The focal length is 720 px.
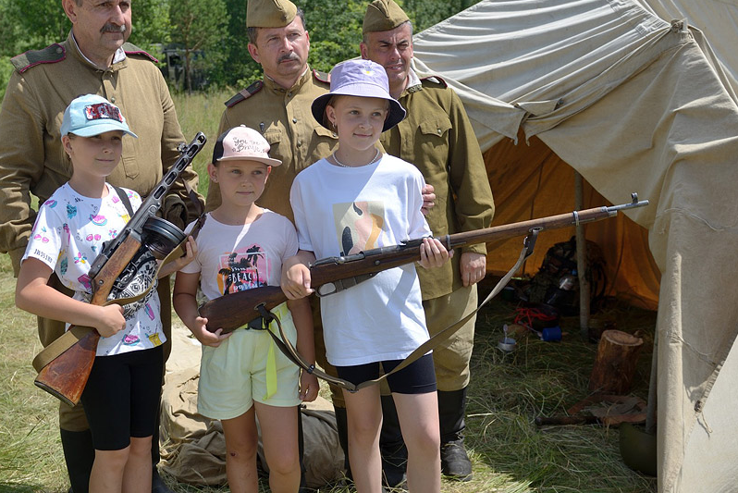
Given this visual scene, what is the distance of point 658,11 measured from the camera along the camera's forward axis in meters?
5.56

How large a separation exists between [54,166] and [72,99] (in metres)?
0.30

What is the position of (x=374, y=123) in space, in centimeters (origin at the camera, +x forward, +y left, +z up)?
(281, -2, 48)

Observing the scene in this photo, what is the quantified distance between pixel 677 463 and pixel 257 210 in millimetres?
2154

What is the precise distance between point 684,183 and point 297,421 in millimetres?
2281

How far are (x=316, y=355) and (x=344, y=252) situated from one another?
868mm

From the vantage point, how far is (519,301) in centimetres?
674

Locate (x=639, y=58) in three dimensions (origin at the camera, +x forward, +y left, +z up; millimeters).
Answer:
(4231, -1529, 1069)

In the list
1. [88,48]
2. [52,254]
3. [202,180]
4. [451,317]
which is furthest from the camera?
[202,180]

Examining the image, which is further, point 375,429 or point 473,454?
point 473,454

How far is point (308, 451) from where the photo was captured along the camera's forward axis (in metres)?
3.65

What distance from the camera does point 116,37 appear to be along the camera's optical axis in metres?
3.02

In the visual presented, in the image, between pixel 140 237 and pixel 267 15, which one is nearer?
pixel 140 237

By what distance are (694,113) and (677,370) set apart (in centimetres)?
134

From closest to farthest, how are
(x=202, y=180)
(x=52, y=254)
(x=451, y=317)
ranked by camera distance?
(x=52, y=254) → (x=451, y=317) → (x=202, y=180)

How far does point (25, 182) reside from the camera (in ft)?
9.62

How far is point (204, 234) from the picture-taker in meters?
2.85

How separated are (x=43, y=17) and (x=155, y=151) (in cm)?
2806

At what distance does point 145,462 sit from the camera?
288 centimetres

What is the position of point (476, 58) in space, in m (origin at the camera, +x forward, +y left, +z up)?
(5.63, -0.82, 1.45)

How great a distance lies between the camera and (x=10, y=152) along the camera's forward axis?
288cm

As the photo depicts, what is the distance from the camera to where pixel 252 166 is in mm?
2795
